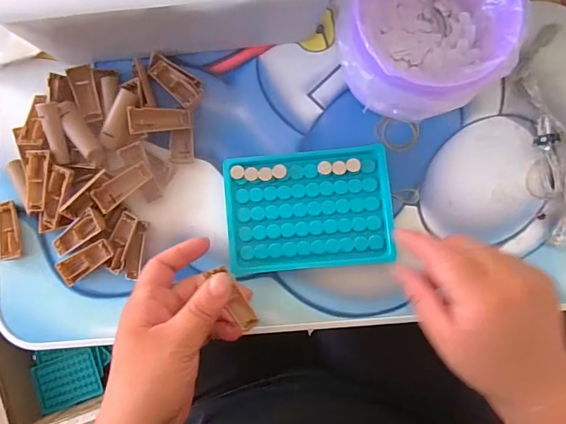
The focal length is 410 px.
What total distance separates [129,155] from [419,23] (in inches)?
9.88

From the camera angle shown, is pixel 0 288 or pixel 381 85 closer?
pixel 381 85

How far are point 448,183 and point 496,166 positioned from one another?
0.137 ft

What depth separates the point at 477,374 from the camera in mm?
272

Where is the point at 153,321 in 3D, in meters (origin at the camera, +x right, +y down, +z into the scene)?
(-0.085, 0.072, 0.261)

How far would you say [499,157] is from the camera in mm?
353

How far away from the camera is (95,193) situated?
0.323m

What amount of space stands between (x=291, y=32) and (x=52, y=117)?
0.209m

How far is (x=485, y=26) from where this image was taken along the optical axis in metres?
0.306

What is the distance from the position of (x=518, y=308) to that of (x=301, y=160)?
7.20 inches

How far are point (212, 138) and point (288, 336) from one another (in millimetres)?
212

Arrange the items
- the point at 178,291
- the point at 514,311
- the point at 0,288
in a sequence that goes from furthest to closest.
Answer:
the point at 0,288, the point at 178,291, the point at 514,311

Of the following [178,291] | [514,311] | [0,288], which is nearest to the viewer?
[514,311]

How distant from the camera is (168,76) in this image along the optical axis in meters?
0.345

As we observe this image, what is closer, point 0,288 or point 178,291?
point 178,291

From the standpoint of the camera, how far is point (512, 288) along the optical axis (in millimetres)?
259

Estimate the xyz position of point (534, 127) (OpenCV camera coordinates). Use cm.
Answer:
(20.4, -6.8, 34.9)

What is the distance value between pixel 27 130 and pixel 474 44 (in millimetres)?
359

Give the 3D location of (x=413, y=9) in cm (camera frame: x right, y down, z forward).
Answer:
(9.8, -15.5, 32.3)

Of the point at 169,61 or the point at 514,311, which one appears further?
the point at 169,61

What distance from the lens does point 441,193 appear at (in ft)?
1.143

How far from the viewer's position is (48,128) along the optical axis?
0.321 metres

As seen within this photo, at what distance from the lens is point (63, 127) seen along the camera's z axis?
1.050ft
